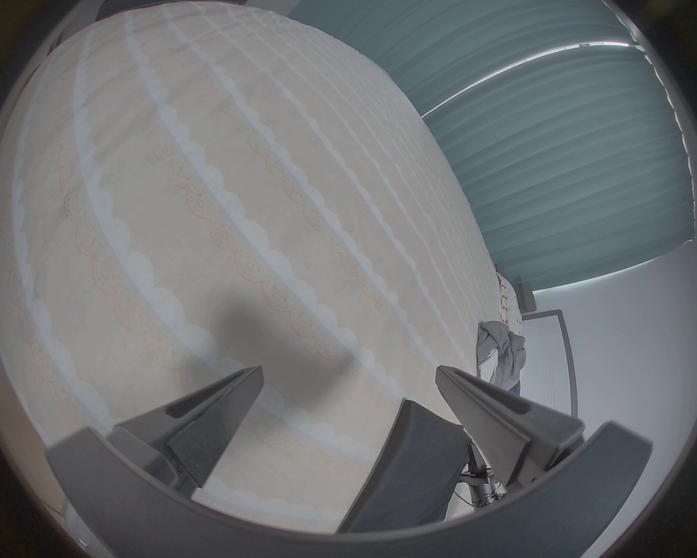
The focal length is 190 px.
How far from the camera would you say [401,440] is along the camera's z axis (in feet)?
0.54

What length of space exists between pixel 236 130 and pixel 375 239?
0.612ft

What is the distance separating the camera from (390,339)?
202 mm

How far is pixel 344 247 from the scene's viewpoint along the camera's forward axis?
18.6cm

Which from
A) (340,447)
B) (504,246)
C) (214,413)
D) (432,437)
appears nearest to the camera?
(214,413)

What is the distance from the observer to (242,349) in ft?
0.35

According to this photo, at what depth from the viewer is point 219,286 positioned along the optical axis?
0.347 feet

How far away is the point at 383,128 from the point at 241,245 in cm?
41.0

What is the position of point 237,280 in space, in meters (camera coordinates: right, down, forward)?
(-0.074, 0.001, 0.114)

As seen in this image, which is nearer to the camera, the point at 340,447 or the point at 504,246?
the point at 340,447

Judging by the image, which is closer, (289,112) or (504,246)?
(289,112)

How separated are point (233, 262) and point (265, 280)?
25mm

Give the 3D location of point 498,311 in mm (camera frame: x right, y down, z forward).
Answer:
(846, 185, 872)

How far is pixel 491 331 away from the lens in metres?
0.46

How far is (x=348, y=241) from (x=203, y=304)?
140mm

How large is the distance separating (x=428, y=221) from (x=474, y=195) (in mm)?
1223

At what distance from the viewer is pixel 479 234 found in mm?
926

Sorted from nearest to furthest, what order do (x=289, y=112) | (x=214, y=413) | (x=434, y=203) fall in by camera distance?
1. (x=214, y=413)
2. (x=289, y=112)
3. (x=434, y=203)

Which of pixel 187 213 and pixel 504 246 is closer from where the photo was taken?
pixel 187 213

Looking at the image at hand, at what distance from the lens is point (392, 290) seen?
0.732 feet

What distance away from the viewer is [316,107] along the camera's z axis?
0.21 m

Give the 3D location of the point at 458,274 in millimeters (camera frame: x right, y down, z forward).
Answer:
(274, -12, 428)

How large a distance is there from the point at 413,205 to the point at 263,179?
0.899 feet
